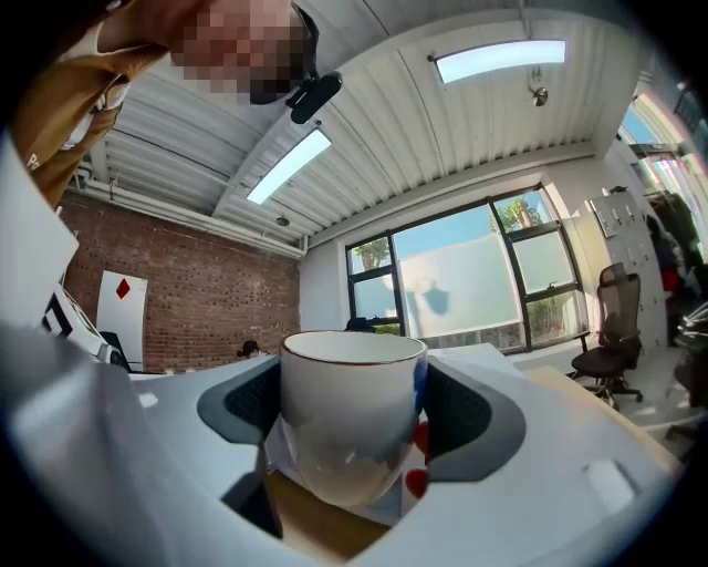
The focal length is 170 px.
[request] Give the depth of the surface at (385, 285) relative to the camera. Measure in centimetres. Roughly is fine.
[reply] Maybe 281 cm.
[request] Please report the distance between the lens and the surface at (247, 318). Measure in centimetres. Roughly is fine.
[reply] I'd say 255 cm.
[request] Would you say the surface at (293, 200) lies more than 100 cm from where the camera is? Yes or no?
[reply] yes
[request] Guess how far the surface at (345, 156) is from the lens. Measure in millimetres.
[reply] The surface at (345, 156) sits about 1718 mm away.
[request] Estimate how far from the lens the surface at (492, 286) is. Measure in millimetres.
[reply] The surface at (492, 286) sits about 1877 mm away.
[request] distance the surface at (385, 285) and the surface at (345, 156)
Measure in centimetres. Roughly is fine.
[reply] The distance is about 199 cm.
